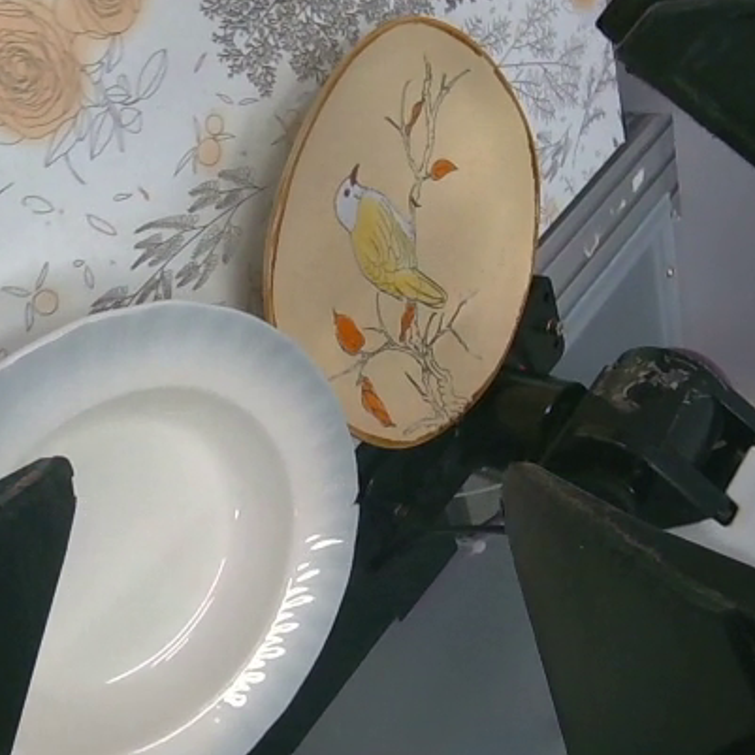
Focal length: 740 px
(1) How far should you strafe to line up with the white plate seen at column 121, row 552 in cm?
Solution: 6.8 to the left
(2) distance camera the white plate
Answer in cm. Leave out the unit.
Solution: 29.4
